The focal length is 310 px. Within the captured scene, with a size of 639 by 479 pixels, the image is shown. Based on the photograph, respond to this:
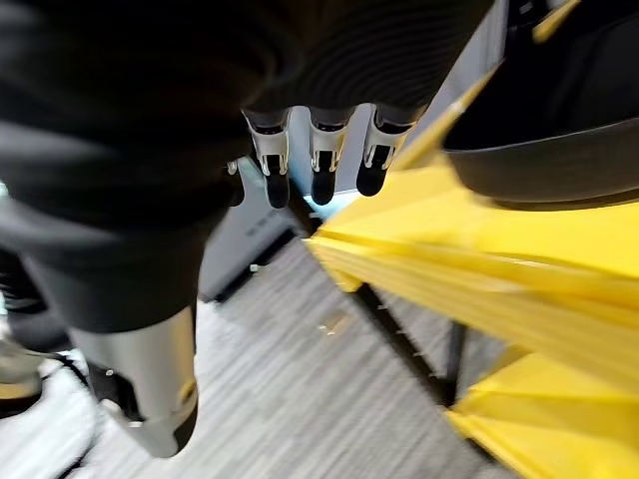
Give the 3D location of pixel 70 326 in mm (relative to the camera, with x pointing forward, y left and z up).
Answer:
(60, 45, -14)

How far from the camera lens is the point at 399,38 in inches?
2.71

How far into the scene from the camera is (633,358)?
0.372 feet

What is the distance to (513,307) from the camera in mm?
152

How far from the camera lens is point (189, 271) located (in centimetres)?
6.1

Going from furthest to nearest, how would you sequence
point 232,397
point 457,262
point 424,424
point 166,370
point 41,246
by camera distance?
point 232,397, point 424,424, point 457,262, point 166,370, point 41,246

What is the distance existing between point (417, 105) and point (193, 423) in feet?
0.36

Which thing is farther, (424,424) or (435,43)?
(424,424)

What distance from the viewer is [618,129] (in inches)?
5.07

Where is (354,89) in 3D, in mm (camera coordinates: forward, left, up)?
(81, -13, 43)

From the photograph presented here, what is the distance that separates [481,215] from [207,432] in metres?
1.11

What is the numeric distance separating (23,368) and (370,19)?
1.186ft

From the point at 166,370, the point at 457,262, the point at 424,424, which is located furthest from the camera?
the point at 424,424

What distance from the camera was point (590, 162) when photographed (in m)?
0.14

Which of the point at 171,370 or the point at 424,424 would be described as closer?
the point at 171,370

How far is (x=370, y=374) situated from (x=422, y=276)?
2.590 feet

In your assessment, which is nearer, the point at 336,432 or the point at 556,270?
the point at 556,270

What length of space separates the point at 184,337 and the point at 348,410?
91.9 centimetres

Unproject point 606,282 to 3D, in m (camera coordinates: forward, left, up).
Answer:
(0.121, -0.116, -0.011)

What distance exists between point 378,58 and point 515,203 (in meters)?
0.16

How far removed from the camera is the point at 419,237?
22.1cm

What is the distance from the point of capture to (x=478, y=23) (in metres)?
0.07

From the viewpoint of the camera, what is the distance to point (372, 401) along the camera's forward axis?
86.0 cm
